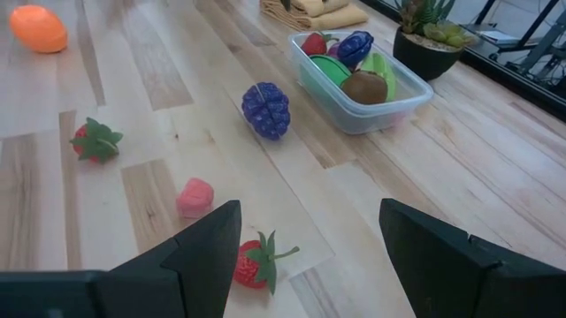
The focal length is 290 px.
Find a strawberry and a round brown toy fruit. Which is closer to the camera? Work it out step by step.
Strawberry: at (95, 140), depth: about 24.3 cm
Round brown toy fruit: at (364, 87), depth: about 29.8 cm
Compare the depths: 24.3 < 29.8
Closer to the camera: strawberry
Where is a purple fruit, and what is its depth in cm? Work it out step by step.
Pixel: (266, 101)
Endpoints: (248, 90), (286, 129)
Span in pixels = sqrt((286 - 248)^2 + (129 - 90)^2) = 54 px
True span: about 5.8 cm
Depth = focal length * true span / span in pixels = 290 * 5.8 / 54 = 31.1 cm
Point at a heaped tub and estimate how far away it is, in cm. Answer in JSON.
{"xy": [358, 118], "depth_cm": 29.9}
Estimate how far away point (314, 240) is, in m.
0.236
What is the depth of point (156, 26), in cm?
46.0
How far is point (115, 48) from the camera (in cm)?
39.7
